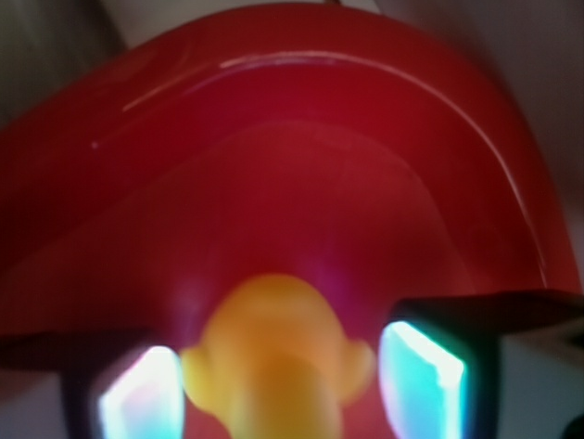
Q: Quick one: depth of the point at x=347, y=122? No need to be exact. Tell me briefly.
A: It's 7 cm away.
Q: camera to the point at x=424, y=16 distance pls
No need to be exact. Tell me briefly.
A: I'd estimate 7 cm.
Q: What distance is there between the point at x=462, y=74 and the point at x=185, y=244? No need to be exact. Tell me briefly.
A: Best guess: 8 cm.
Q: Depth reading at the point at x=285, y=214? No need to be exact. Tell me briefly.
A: It's 7 cm away.
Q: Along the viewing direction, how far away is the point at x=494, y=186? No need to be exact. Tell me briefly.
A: Depth: 7 cm.
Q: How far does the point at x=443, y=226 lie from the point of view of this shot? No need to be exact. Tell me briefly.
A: About 8 cm from the camera.
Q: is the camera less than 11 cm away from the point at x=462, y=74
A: yes
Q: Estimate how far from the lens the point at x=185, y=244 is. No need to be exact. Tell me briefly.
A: The point at x=185, y=244 sits about 7 cm away.
